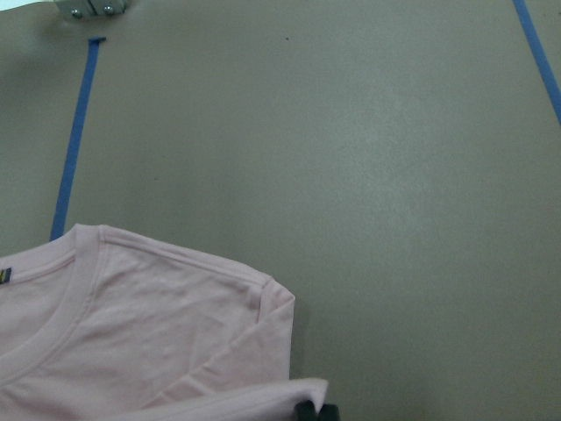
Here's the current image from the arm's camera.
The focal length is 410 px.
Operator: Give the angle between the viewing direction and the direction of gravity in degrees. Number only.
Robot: 25
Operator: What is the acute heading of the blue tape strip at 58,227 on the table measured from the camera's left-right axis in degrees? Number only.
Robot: 89
